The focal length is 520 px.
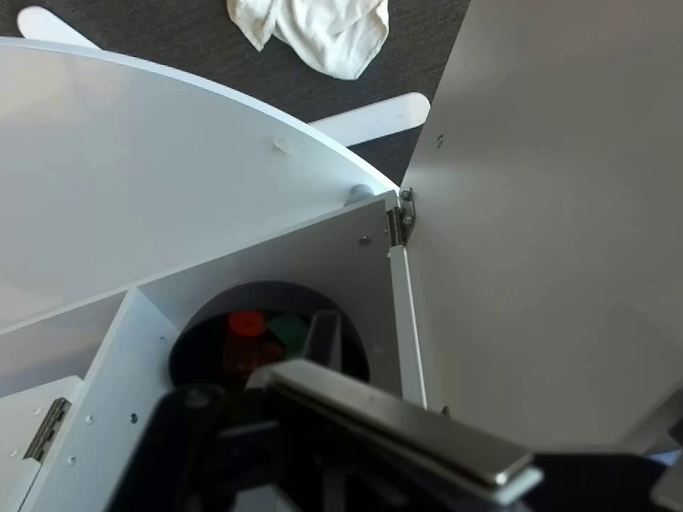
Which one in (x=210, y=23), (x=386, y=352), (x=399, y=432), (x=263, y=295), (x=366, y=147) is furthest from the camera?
(x=366, y=147)

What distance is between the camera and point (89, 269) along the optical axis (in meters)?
0.559

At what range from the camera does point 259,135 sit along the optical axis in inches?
18.35

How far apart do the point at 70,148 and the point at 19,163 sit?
49 mm

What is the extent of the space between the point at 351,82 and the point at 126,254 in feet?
2.623

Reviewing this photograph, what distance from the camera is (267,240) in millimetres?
447

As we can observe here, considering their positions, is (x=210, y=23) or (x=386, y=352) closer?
(x=386, y=352)

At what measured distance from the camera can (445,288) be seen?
0.286 metres

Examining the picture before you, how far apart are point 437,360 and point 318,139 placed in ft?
0.847

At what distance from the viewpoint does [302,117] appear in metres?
1.259

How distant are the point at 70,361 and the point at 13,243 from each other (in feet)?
0.422

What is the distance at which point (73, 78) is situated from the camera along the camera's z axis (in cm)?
43.5

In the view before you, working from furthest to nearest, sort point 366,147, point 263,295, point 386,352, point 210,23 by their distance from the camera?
point 366,147 → point 210,23 → point 386,352 → point 263,295

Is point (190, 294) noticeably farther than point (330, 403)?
Yes

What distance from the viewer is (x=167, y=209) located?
0.512 metres

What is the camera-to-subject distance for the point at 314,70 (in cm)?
118.0

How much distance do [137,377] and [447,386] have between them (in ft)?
0.968

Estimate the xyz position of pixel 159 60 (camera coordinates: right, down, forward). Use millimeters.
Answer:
(-397, -431, 1188)

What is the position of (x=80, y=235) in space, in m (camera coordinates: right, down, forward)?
(-0.253, -0.020, 0.532)

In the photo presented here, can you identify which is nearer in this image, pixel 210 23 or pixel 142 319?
pixel 142 319

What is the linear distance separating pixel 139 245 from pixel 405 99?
835mm

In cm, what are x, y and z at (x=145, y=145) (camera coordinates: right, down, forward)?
(-17.0, -9.7, 47.2)

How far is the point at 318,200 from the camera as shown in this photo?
50.4 centimetres
